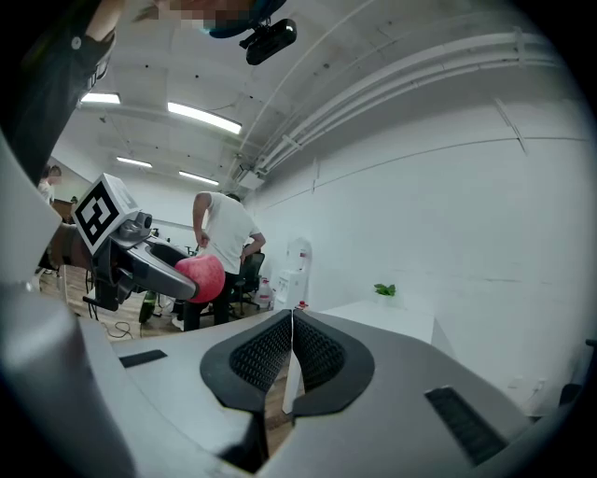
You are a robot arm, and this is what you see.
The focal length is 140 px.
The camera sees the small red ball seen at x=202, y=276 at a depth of 17 centimetres.
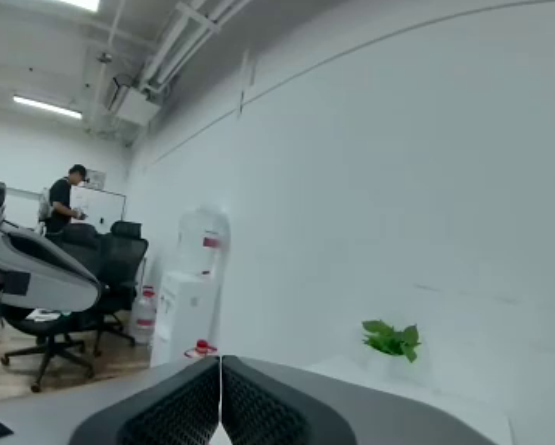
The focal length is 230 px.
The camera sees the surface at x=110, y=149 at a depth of 400 centimetres.
